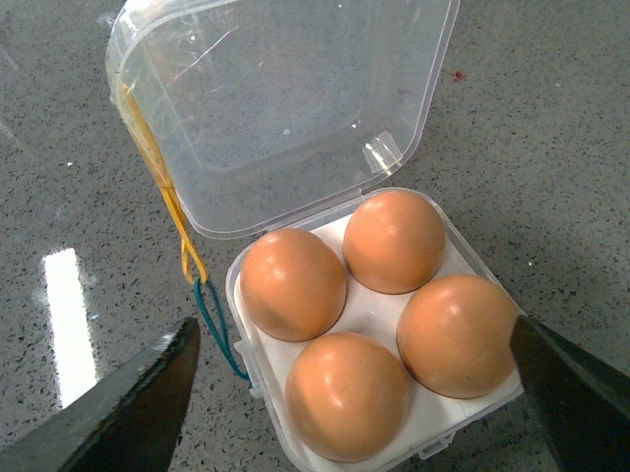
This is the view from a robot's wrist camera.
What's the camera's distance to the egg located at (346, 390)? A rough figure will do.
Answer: Around 12 centimeters.
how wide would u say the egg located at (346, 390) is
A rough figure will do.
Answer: Close to 4 centimeters.
